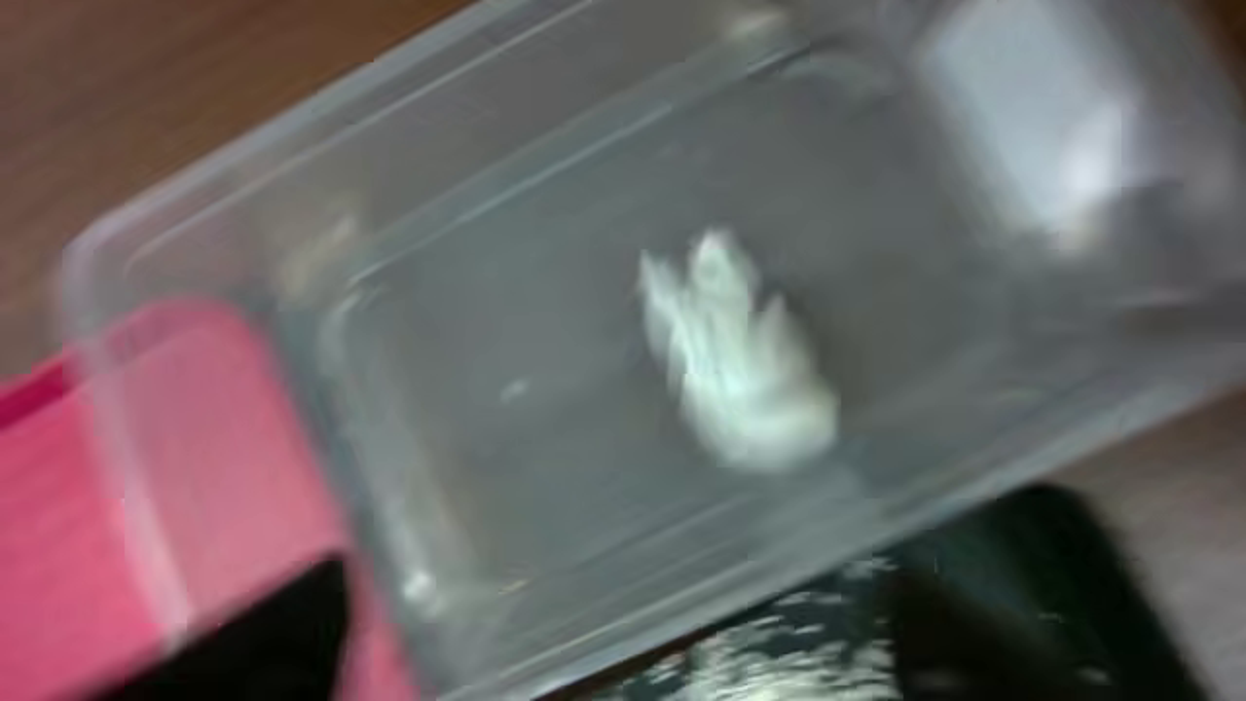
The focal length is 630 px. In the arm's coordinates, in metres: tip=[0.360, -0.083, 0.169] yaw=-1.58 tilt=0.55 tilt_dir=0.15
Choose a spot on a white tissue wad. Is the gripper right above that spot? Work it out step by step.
White tissue wad: at (738, 368)
Spot straight below the gripper: (658, 480)
Offset right in the picture ≈ 0.034 m
Offset up in the picture ≈ 0.046 m
Picture right, in the arm's axes = (cos(yaw), sin(yaw)) = (cos(-1.58), sin(-1.58)) = (-0.009, -1.000)
Picture up, in the arm's axes = (-sin(yaw), cos(yaw)) = (1.000, -0.009)
Move = offset right × picture right + offset up × picture up = 0.034 × (-0.009, -1.000) + 0.046 × (1.000, -0.009) = (0.046, -0.034) m
Goal = tip + move = (0.360, -0.083) + (0.046, -0.034) = (0.406, -0.117) m
Length of the move = √(0.046² + (-0.034)²) = 0.057 m
Lined up (within 0.02 m)? 0.057 ≥ 0.02, so no
